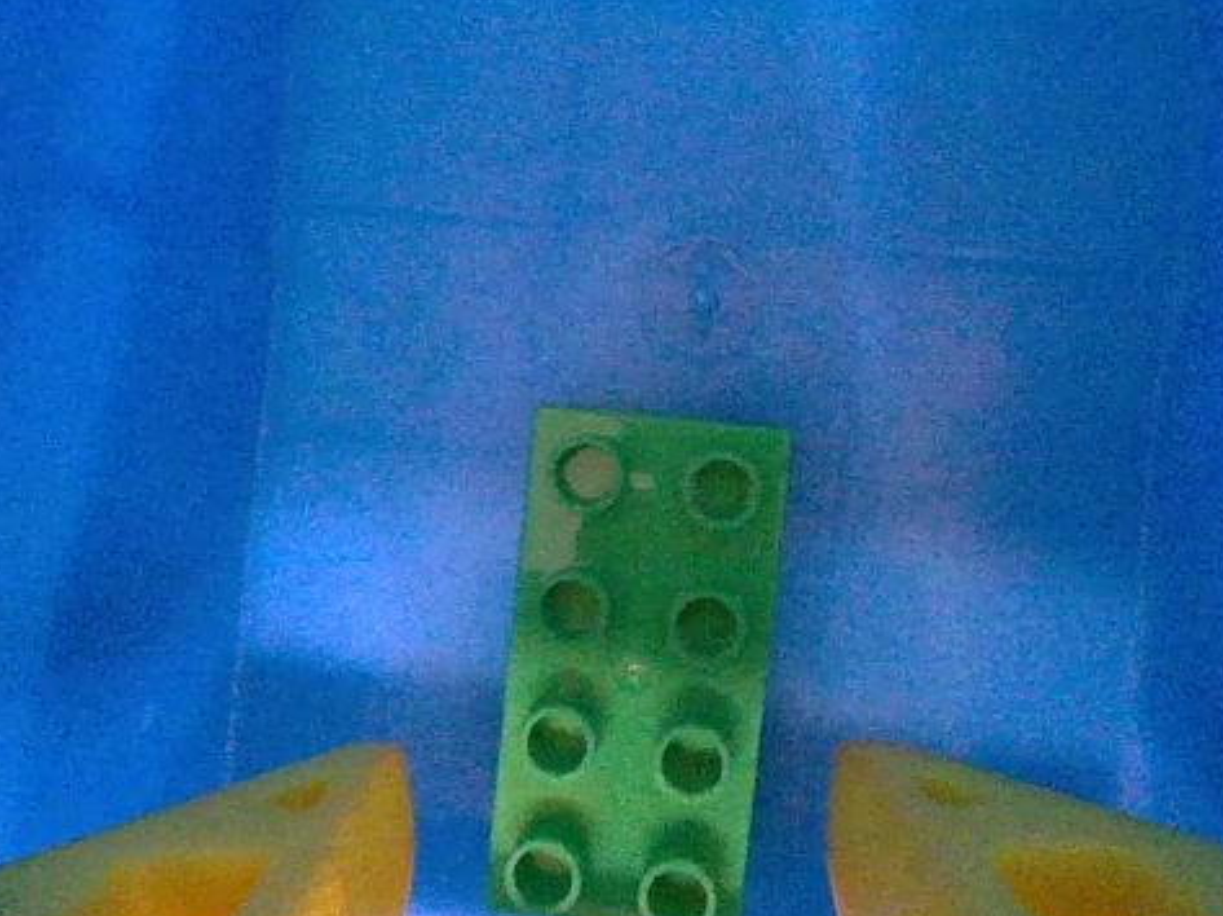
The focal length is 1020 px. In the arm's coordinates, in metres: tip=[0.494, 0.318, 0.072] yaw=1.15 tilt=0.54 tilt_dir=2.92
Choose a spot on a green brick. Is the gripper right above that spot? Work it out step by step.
Green brick: pixel (655, 513)
Where the gripper would land: (643, 725)
Error right in the image ≈ 0.002 m
Error up in the image ≈ 0.025 m
Image right, in the arm's axes = (cos(yaw), sin(yaw)) = (cos(1.15), sin(1.15)) = (0.408, 0.913)
Image up, in the arm's axes = (-sin(yaw), cos(yaw)) = (-0.913, 0.408)
Move = error right × image right + error up × image up = 0.002 × (0.408, 0.913) + 0.025 × (-0.913, 0.408) = (-0.022, 0.012) m
New position = tip + move = (0.494, 0.318) + (-0.022, 0.012) = (0.472, 0.330) m
Distance to move = √((-0.022)² + 0.012²) = 0.025 m
Lined up (within 0.02 m)? 0.025 ≥ 0.02, so no
